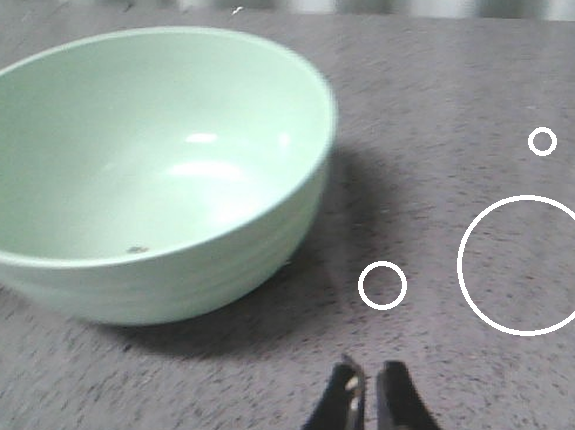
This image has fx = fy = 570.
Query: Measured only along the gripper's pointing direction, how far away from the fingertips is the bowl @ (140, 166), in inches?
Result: 10.4 inches.
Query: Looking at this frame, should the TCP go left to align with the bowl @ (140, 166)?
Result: Yes.
